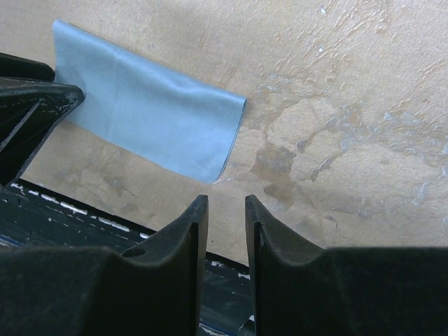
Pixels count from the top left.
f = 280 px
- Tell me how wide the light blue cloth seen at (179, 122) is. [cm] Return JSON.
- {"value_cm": 6.6}
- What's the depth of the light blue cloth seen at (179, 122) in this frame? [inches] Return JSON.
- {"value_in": 7.4}
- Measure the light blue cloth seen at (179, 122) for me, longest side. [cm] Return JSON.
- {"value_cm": 13.9}
